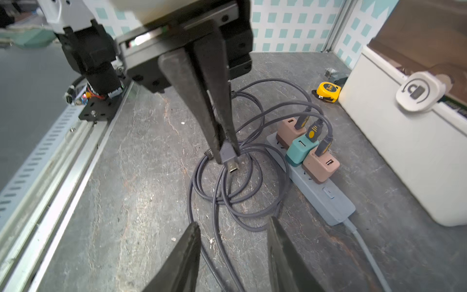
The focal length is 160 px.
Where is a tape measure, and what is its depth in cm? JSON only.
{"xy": [328, 91], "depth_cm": 43.5}
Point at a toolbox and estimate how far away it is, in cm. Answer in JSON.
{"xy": [404, 164], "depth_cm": 29.3}
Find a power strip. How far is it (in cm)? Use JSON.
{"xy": [325, 199], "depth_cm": 25.5}
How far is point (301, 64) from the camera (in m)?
0.572
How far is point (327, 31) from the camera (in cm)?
66.8
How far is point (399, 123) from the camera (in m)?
0.290
